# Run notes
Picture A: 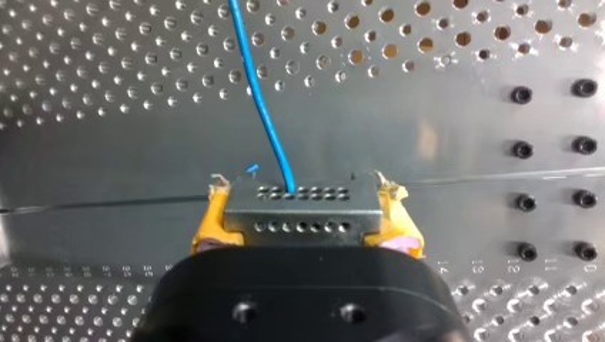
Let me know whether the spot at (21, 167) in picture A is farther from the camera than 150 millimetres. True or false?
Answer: true
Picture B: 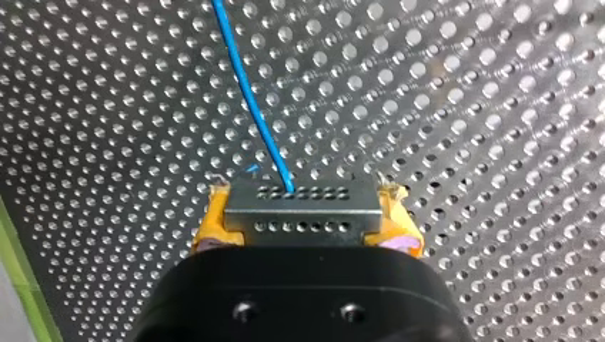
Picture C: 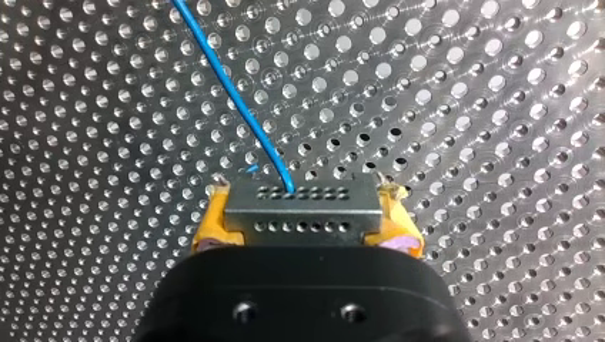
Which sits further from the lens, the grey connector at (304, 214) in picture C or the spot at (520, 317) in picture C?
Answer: the spot at (520, 317) in picture C
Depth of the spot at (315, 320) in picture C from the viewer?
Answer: 73 millimetres
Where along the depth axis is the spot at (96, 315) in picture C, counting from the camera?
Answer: 407 millimetres
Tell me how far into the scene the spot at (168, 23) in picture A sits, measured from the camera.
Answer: 310 millimetres
